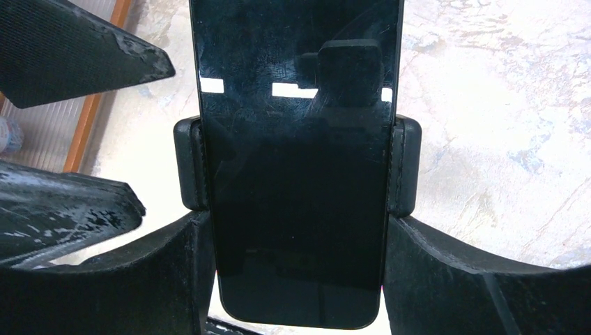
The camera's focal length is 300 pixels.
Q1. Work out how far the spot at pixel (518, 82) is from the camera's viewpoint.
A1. ~30.7 centimeters

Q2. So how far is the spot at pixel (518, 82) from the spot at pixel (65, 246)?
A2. ~38.2 centimeters

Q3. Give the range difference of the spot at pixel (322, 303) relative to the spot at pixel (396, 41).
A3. ~3.0 centimeters

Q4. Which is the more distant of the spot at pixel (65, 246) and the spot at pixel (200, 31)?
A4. the spot at pixel (200, 31)

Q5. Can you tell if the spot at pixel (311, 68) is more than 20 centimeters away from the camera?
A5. no

